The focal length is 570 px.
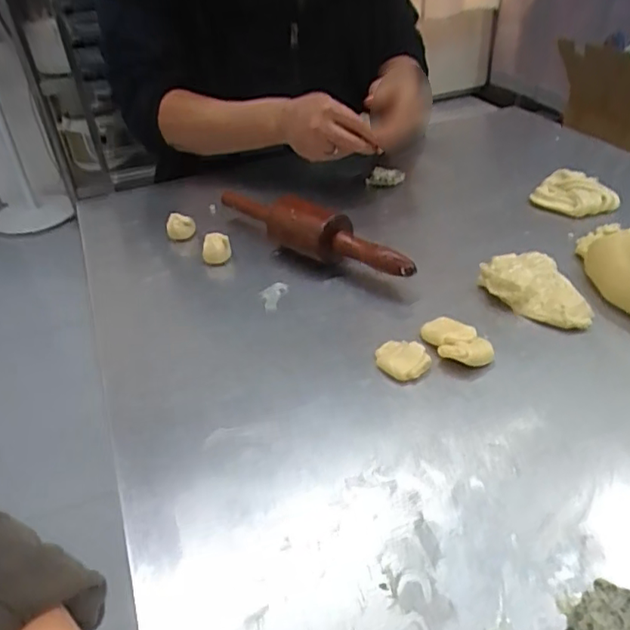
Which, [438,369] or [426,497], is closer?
[426,497]

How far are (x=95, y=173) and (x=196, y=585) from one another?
218.3cm

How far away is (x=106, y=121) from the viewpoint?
1832 mm

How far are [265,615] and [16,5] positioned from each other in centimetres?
175.3

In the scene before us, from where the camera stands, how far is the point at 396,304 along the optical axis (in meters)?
0.594

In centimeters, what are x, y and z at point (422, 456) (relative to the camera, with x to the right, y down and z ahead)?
(8.2, 10.7, 43.2)

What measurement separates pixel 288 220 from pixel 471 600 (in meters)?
0.456

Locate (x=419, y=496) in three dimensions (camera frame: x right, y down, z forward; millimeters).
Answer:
(75, 130, 408)

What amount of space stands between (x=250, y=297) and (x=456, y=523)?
0.335 m

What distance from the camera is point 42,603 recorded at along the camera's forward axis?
25.2 cm

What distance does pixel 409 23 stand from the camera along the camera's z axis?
1263 mm

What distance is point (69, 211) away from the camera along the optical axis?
2.239 meters

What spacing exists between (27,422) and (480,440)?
176.6 centimetres

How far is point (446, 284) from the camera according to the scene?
2.007 feet

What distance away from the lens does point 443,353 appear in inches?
20.20

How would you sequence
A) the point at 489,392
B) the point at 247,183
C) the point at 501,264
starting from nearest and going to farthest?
the point at 489,392, the point at 501,264, the point at 247,183

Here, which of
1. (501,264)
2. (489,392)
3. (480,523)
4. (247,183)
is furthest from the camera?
(247,183)

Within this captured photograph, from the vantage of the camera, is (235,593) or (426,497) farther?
(426,497)

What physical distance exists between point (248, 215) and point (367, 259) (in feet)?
0.651

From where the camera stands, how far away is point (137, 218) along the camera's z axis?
2.453ft

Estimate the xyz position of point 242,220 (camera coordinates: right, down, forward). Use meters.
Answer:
(-0.096, -0.125, 0.753)

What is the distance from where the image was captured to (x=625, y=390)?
491mm
